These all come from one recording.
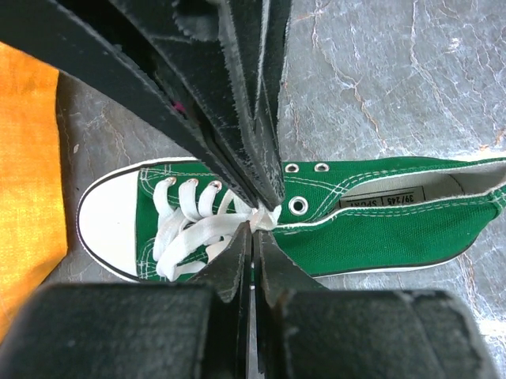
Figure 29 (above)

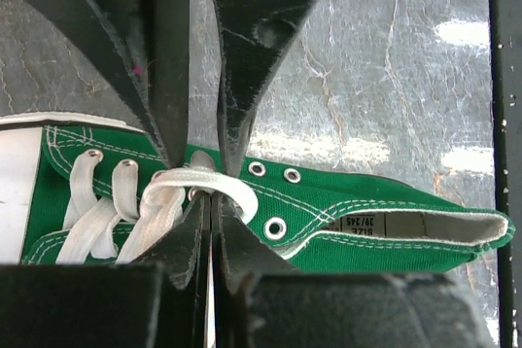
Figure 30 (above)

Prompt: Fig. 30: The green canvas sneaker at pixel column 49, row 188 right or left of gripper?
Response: left

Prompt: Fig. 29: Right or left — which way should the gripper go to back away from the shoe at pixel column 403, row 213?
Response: left

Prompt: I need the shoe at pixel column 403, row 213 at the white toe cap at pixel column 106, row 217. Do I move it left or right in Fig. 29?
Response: left

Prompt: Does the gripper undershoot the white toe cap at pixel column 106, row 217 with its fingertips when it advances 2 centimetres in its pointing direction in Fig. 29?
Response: yes

